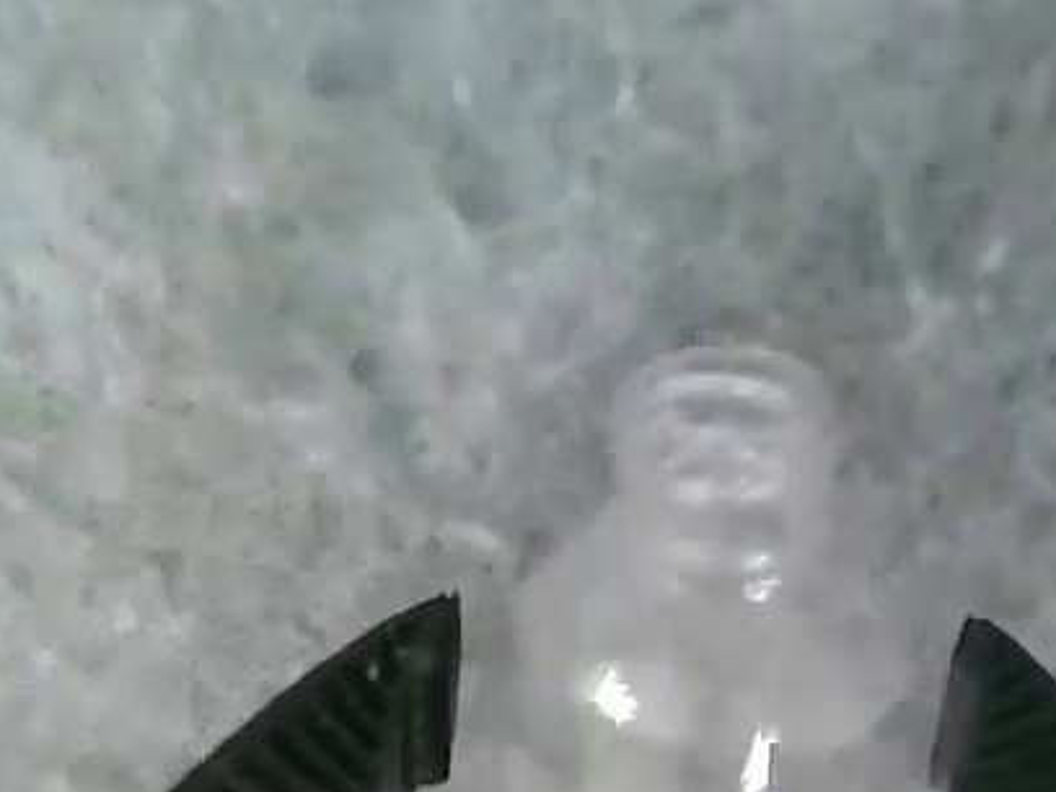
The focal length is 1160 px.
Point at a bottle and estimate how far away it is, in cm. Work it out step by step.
Position in the image: (715, 782)
Edge pixels: (518, 710), (899, 710)
Span in pixels = 899 - 518 = 381 px
Actual span ~ 4.4 cm
Depth = focal length * actual span / span in pixels = 1160 * 4.4 / 381 = 13.4 cm
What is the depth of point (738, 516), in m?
0.12
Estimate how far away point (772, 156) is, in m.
0.11
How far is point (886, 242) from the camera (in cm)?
11.5
